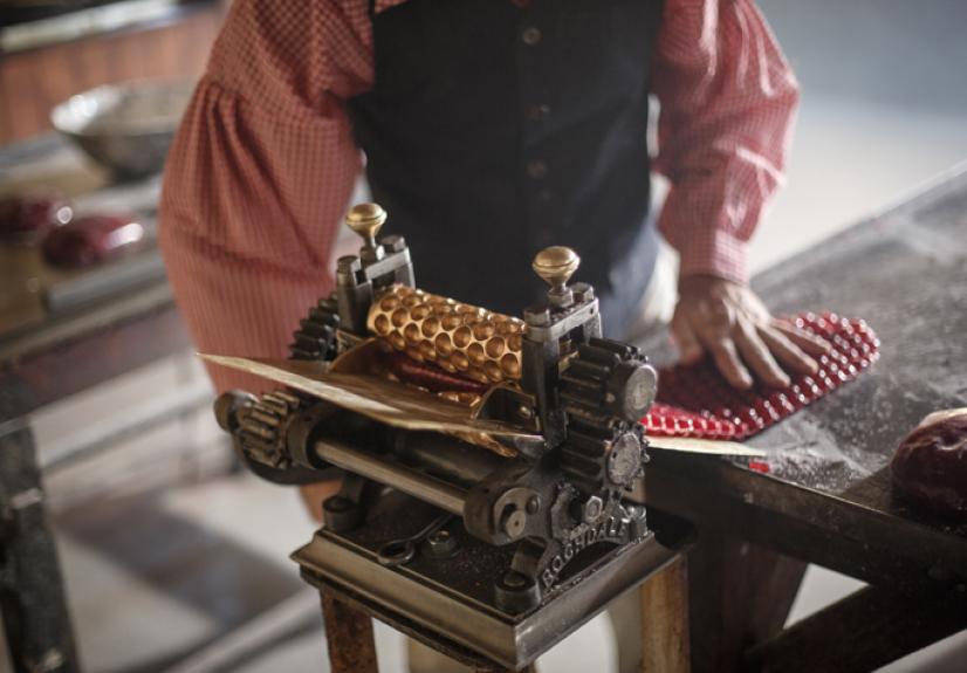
quick check: the brass roller at pixel [448, 334] or the metal bowl at pixel [125, 123] closer to cam? -> Should be the brass roller.
how wide is the metal roller shaft at pixel [393, 475], more than 0.009 meters? -> Yes
Which is nearer in depth, the metal roller shaft at pixel [393, 475] or the red candy at pixel [759, 404]? -> the metal roller shaft
